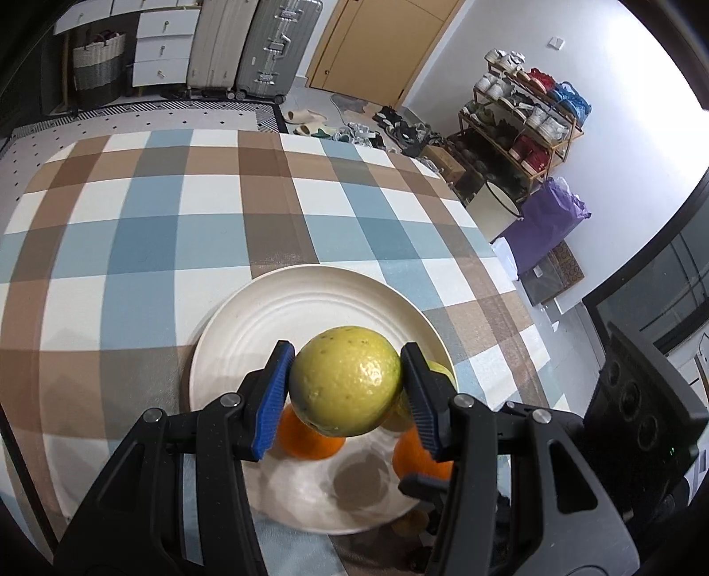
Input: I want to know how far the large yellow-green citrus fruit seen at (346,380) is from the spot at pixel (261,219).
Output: 24.2 cm
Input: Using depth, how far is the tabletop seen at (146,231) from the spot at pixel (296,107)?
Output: 187.7 cm
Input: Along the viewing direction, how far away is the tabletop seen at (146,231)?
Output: 22.1 cm
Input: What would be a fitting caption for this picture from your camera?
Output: A robot gripper holds a yellow-green fruit above a plate on a checked tablecloth.
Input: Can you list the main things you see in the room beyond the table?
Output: There are suitcases, white drawers, a woven basket, a wooden door, a shoe rack full of shoes and a purple bag.
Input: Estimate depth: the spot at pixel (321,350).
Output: 10.0 cm
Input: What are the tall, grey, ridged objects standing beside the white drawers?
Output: Suitcases
